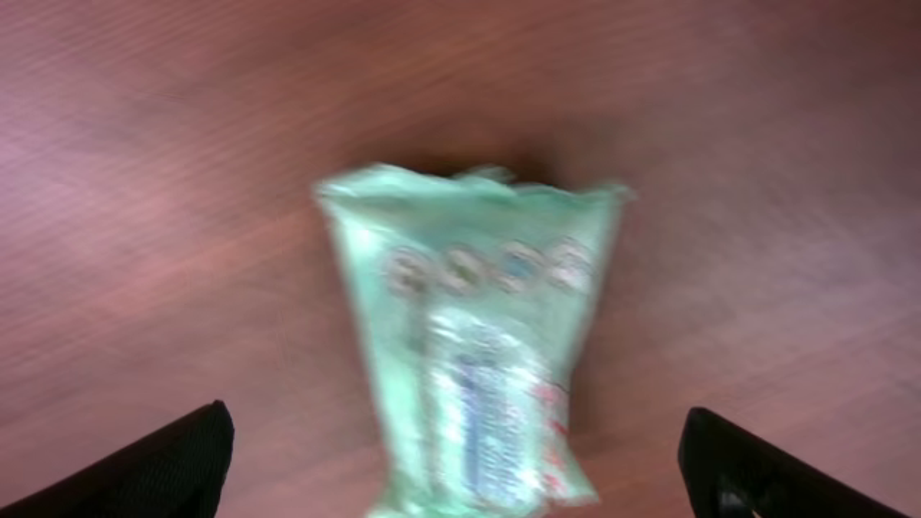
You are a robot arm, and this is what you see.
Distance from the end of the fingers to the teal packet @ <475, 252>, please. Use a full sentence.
From the end effector fingertips to the teal packet @ <475, 252> it is 48 mm.
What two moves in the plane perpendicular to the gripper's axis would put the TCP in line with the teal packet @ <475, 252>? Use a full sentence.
The alignment correction needed for the teal packet @ <475, 252> in gripper coordinates is 5 mm to the right and 20 mm up.
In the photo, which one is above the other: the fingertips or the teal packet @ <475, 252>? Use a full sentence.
The teal packet @ <475, 252> appears above the fingertips in the photo.
